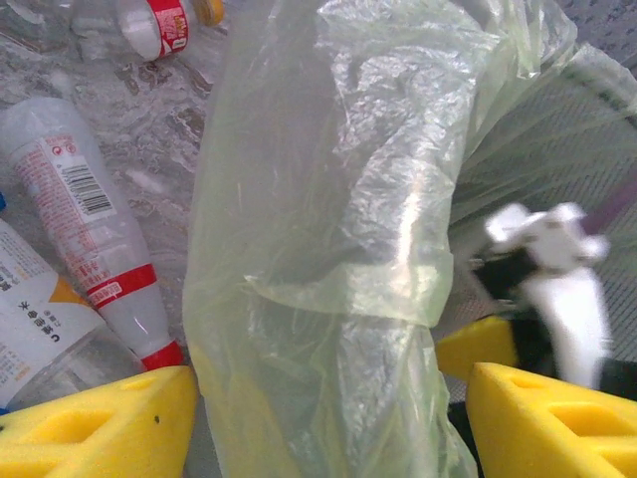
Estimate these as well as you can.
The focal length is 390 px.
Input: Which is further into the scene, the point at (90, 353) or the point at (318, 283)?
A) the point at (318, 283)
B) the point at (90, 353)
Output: B
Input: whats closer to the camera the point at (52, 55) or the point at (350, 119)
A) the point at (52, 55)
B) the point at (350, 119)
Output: B
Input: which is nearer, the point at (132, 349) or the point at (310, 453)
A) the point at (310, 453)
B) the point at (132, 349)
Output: A
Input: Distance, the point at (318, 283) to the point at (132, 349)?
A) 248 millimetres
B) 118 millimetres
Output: A
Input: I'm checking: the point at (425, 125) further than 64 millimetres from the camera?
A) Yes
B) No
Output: A
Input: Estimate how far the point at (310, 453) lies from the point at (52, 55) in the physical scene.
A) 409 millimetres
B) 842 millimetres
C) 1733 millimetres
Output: A
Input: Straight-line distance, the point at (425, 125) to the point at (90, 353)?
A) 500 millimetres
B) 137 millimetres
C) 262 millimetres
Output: C
